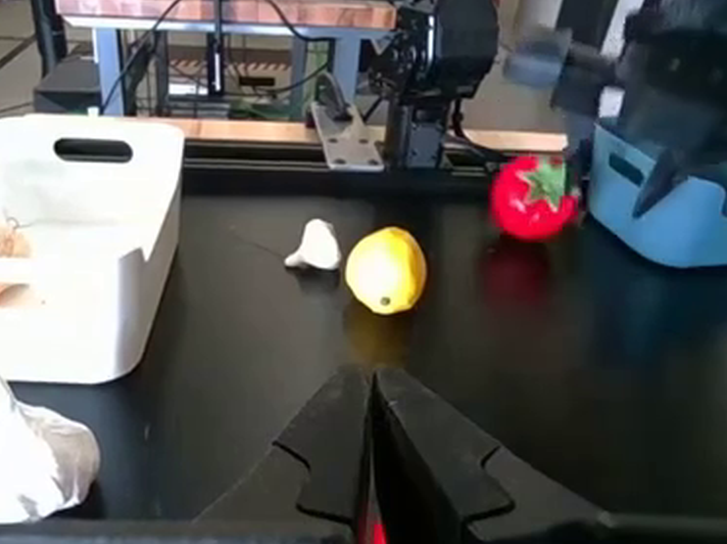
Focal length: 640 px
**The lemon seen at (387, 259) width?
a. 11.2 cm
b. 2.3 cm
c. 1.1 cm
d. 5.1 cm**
d

